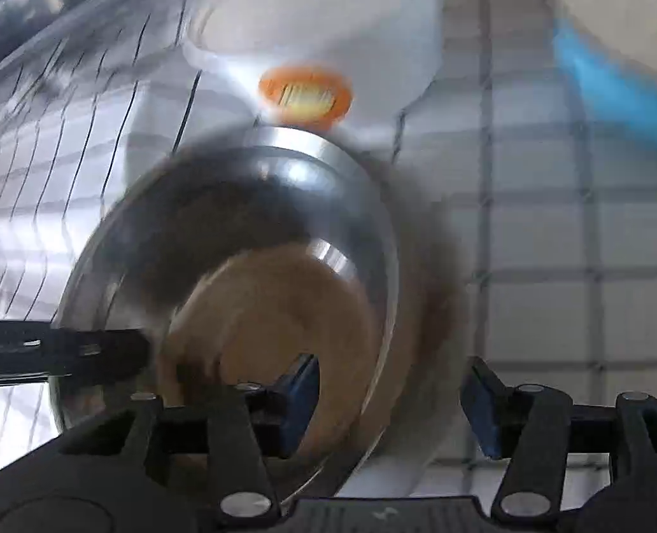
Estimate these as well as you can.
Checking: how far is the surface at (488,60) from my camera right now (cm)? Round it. About 25 centimetres
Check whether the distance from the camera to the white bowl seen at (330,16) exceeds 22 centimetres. Yes
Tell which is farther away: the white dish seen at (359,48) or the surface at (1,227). The surface at (1,227)
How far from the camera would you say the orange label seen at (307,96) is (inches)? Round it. About 9 inches
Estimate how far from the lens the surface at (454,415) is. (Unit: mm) About 175 millimetres
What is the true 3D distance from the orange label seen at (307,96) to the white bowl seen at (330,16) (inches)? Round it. About 4 inches
